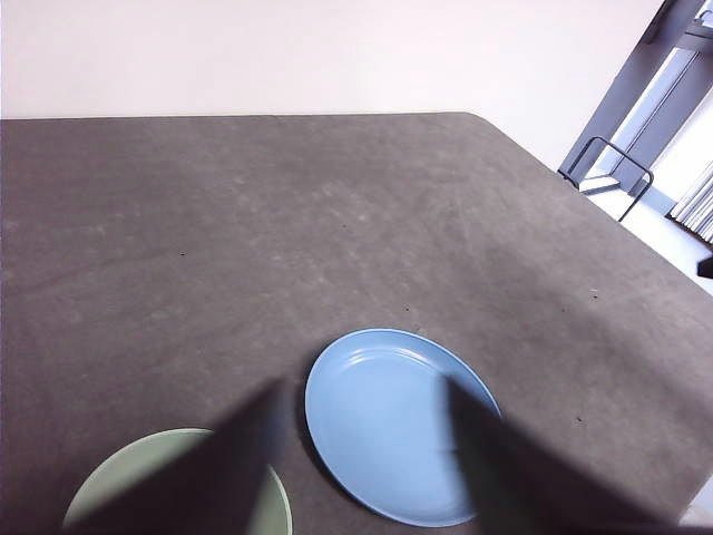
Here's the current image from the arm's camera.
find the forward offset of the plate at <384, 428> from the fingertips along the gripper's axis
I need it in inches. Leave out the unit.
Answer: 11.2
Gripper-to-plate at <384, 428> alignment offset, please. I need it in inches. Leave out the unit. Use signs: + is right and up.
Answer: 0.7, -9.2
